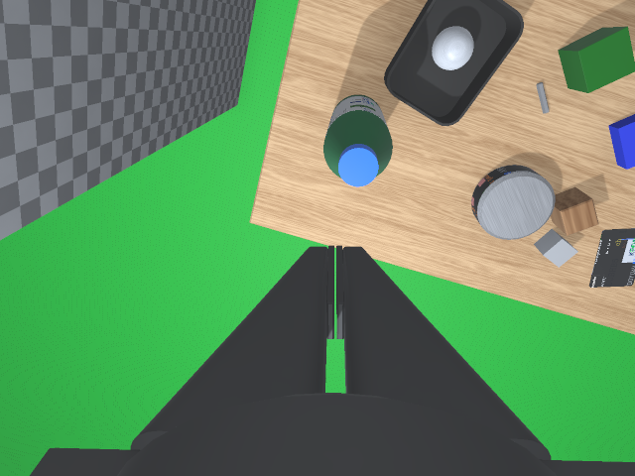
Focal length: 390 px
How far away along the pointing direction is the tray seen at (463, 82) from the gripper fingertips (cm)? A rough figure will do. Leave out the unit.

35

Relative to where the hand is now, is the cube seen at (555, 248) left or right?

right

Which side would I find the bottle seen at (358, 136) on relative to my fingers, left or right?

right

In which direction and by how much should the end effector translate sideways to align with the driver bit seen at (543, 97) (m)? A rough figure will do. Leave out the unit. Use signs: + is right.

0.22

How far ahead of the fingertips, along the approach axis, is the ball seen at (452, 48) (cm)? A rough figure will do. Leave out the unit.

31

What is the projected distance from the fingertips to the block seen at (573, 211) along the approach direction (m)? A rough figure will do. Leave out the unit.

0.31

